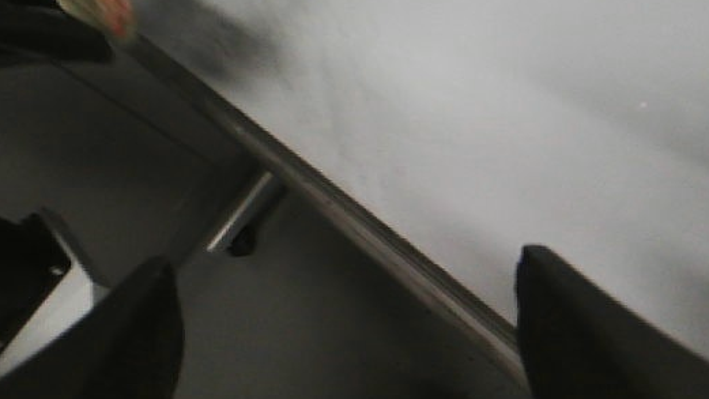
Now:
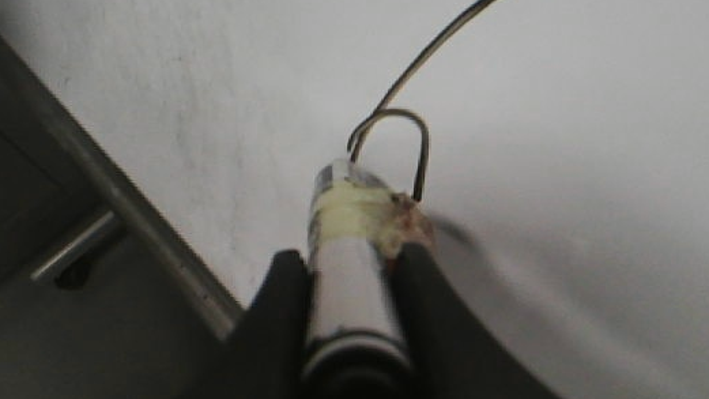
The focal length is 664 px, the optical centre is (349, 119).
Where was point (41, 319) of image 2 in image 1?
[224, 285]
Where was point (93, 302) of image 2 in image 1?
[264, 264]
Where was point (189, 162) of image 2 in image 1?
[288, 83]
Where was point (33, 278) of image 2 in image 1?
[209, 250]
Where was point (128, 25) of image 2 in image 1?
out of view
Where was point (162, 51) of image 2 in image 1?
out of view
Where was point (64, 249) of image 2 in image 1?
[230, 221]
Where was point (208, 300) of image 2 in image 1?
[328, 197]
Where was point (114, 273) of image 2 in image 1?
[277, 234]
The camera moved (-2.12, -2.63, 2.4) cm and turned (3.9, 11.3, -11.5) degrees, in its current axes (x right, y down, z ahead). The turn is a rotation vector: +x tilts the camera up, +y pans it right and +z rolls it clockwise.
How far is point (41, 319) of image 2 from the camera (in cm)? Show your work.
Same point in image 1: (224, 285)
Lens distortion: small
Without the rotation = (224, 285) rotated by (-3.9, -11.3, 11.5) degrees = (39, 302)
Parallax in y = 302 - 319 = -17 px
Pixels from centre = 302 - 119 = 183 px
Depth = (focal length · move down - pixels from centre · move ahead) / parallax = (664 · (-2.63) - 183 · 2.4) / (-17) = (-1746.32 - 439.2) / (-17) = -2185.52 / (-17) = 128.6 cm
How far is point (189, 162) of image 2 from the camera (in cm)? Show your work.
Same point in image 1: (288, 83)
Lens distortion: small
Without the rotation = (288, 83) rotated by (-3.9, -11.3, 11.5) degrees = (157, 102)
Parallax in y = 102 - 162 = -60 px
Pixels from centre = 102 - 119 = -17 px
Depth = (focal length · move down - pixels from centre · move ahead) / parallax = (664 · (-2.63) - (-17) · 2.4) / (-60) = (-1746.32 - (-40.8)) / (-60) = -1705.52 / (-60) = 28.4 cm
